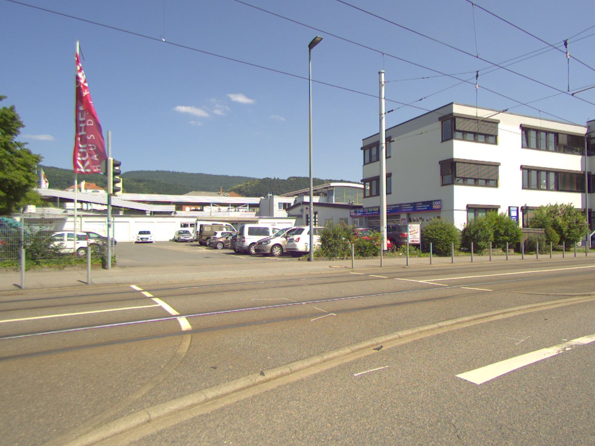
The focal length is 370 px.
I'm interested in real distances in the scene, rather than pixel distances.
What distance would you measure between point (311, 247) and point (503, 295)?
32.8ft

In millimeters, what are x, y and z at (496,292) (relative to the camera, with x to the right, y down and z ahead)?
(4520, 1509, 8387)

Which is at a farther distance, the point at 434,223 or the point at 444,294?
the point at 434,223

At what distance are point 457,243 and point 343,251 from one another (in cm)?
739

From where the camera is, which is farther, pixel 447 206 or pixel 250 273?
pixel 447 206

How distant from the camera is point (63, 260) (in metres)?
11.7

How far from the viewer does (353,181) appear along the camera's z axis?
248 ft

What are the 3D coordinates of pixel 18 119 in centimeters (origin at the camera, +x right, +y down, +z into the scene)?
(-1889, -674, 2516)

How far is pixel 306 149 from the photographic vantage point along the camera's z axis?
16.3 metres

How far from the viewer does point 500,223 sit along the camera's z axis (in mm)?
25663

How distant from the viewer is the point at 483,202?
30203 mm

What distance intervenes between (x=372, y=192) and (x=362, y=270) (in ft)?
89.0

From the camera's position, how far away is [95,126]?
494 inches

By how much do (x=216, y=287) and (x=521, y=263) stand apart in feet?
45.4

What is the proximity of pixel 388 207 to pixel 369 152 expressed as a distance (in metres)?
6.85

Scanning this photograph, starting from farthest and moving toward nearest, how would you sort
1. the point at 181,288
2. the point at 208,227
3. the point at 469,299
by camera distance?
the point at 208,227 > the point at 181,288 > the point at 469,299

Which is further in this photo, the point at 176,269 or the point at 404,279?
the point at 176,269

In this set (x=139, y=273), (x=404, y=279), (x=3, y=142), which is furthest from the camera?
(x=3, y=142)

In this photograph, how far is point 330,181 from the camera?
73515mm

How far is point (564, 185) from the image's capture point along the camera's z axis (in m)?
38.0

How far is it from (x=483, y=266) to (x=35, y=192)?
6414 cm

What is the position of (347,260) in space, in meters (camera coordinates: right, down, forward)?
(2.18, 1.56, 16.10)

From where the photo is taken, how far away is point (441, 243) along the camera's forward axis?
20.6 metres
